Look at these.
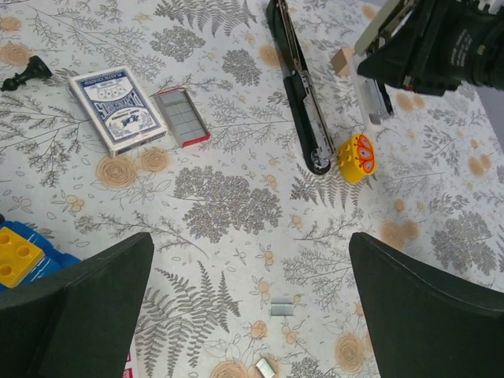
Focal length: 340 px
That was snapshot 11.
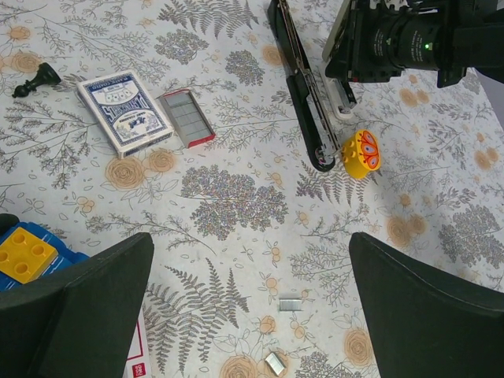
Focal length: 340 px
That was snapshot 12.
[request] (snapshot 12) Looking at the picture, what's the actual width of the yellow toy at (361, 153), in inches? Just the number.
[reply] 2.1
